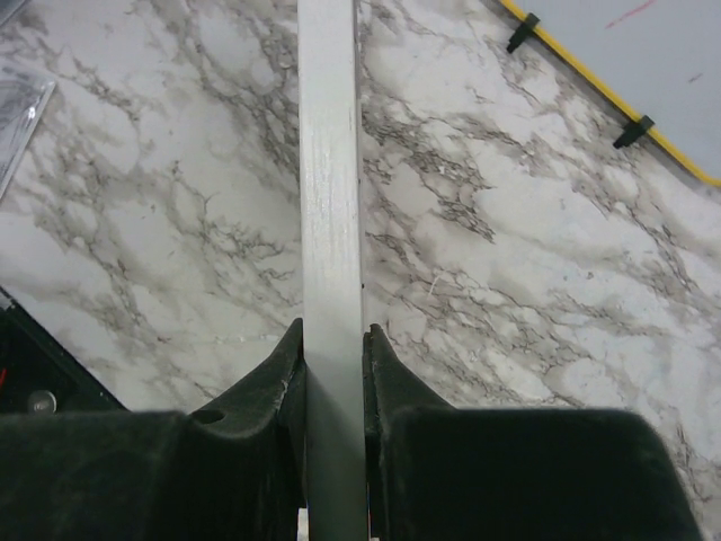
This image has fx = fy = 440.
Query: Work out how far the surface at column 217, row 205 is from the surface at column 178, row 118. Reply in plain English.
Result: Approximately 105 mm.
Query: Based on this photo, what's the distance between the surface at column 548, row 259 and the surface at column 518, row 90? Reply in plain English.
Result: Just about 181 mm.
Query: how far is it the surface at column 602, row 363 to the surface at column 204, row 343
Reply in plain English.
Result: Approximately 404 mm.
